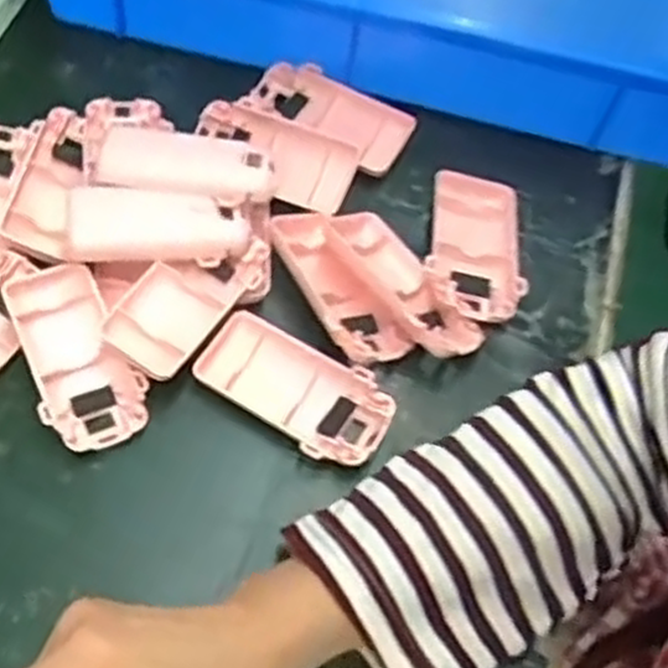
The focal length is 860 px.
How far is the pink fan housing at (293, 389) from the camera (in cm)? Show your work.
Edges: (215, 333), (379, 447)
True span ~ 10.1 cm
Apparent span = sqrt((379 - 215)**2 + (447 - 333)**2) = 200 px
Distance from the camera = focal length * true span / apparent span = 860 * 10.1 / 200 = 43.4 cm
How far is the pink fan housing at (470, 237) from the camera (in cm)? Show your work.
Edges: (476, 176), (476, 321)
True span ~ 7.9 cm
Apparent span = 321 - 176 = 145 px
Distance from the camera = focal length * true span / apparent span = 860 * 7.9 / 145 = 46.9 cm
